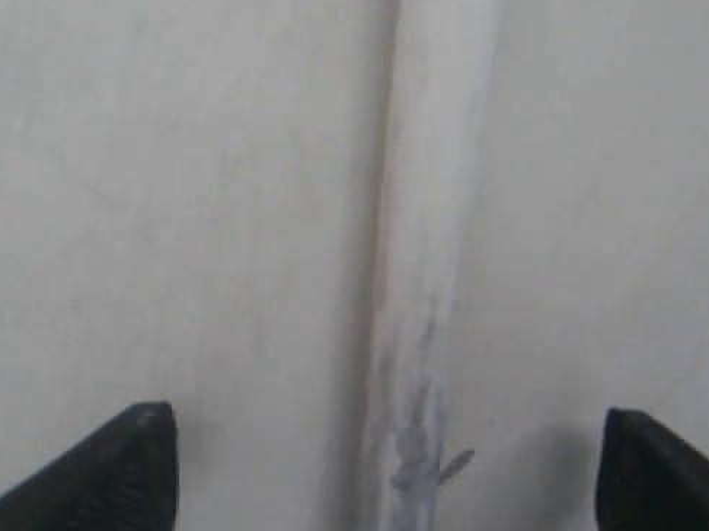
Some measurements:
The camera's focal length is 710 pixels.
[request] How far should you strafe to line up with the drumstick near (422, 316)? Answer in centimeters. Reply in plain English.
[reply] Compared with the fingertips, the drumstick near (422, 316) sits off to the side by 0.3cm right.
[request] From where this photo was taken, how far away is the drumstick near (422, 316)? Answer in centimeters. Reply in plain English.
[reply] The drumstick near (422, 316) lies at roughly 11.3cm from the camera.
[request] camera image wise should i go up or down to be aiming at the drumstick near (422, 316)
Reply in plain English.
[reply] In the camera picture, the vertical way to aim at the drumstick near (422, 316) is up.
